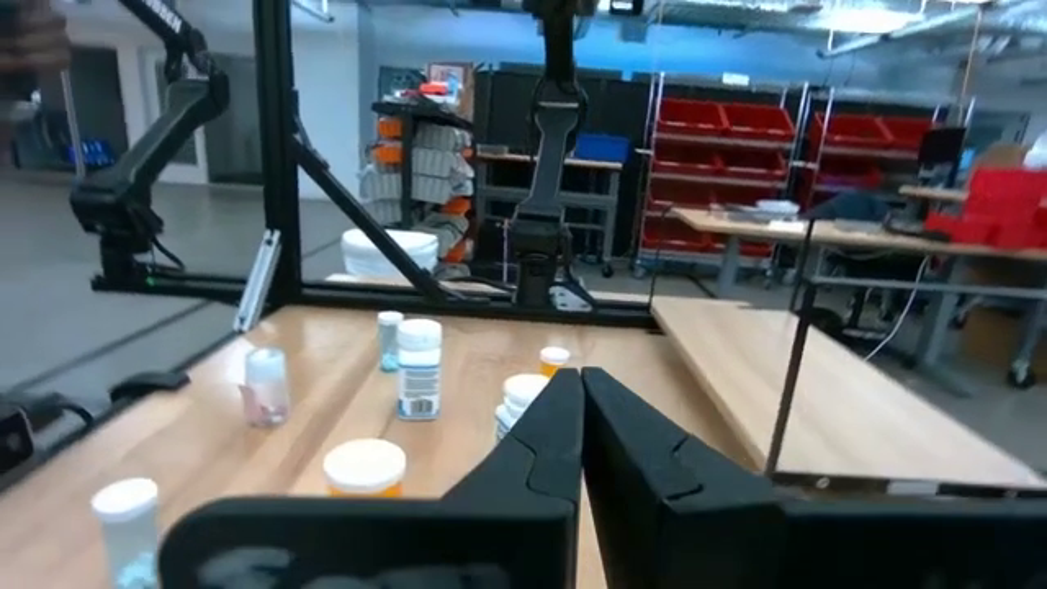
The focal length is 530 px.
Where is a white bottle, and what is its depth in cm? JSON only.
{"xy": [419, 332], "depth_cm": 46.4}
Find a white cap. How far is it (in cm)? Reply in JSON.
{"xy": [125, 499], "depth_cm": 26.5}
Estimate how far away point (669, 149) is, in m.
4.513
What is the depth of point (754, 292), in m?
3.658
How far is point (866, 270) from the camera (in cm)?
306.4
